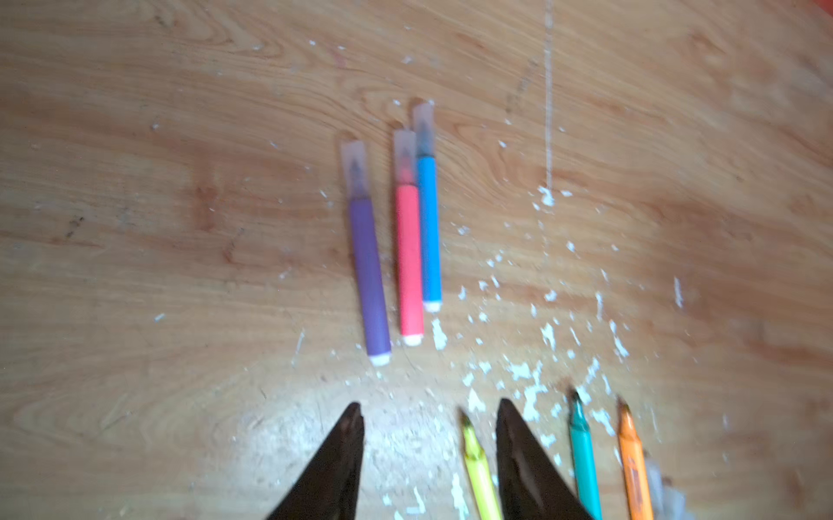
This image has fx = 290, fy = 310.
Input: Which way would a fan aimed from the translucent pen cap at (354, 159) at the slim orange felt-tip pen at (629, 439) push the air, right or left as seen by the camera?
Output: right
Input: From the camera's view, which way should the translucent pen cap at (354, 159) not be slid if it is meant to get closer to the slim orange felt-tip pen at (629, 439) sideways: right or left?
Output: left
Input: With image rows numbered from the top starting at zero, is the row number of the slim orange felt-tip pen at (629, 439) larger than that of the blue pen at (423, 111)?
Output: yes
